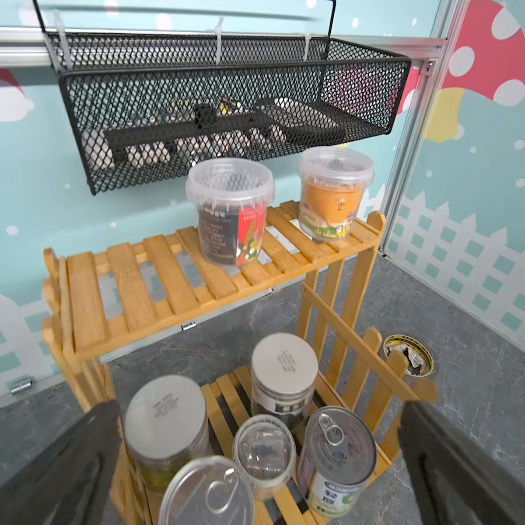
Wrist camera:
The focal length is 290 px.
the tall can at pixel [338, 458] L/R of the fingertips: right
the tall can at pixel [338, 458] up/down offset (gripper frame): down by 22.3 cm
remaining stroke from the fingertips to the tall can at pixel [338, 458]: 11.8 cm
